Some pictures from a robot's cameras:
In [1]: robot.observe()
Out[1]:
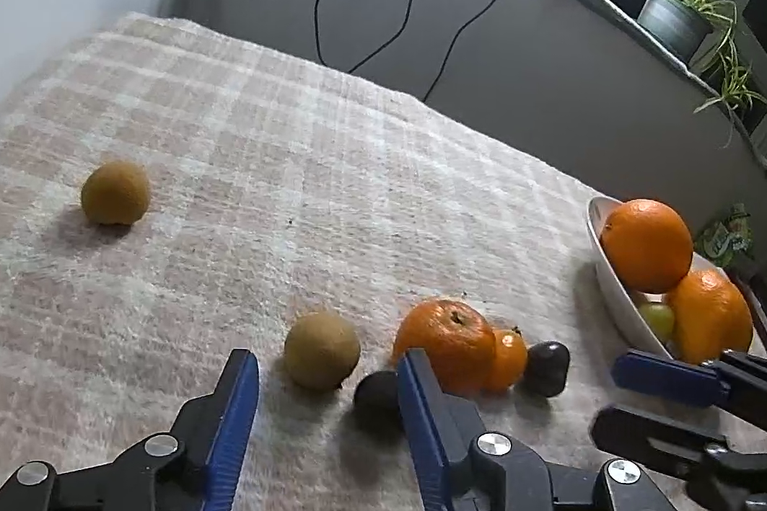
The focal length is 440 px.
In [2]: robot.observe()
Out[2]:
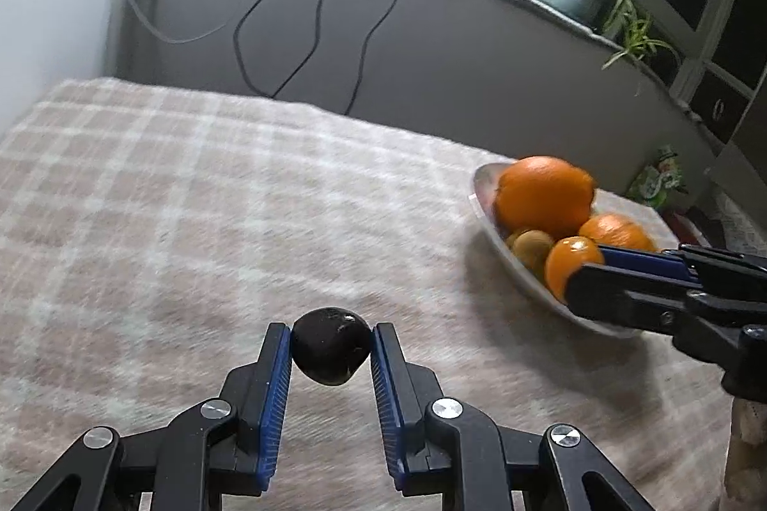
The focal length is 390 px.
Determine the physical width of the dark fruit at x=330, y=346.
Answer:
2.4 centimeters wide.
